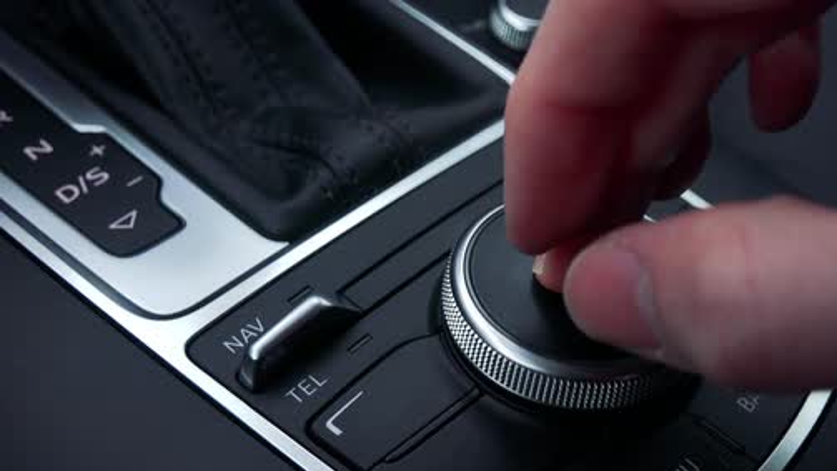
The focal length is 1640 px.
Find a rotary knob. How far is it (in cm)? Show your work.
Location: (533, 332)
Edge pixels: (448, 263), (629, 406)
Span in the image = √((629 − 448)² + (406 − 263)²) = 231 px
Real span ≈ 4.2 cm
Depth = focal length × real span ÷ span in the image = 1640 × 4.2 ÷ 231 = 29.8 cm
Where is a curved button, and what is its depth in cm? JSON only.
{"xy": [473, 460], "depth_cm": 29.9}
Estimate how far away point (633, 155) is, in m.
0.27
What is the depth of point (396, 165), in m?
0.35
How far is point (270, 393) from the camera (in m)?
0.30
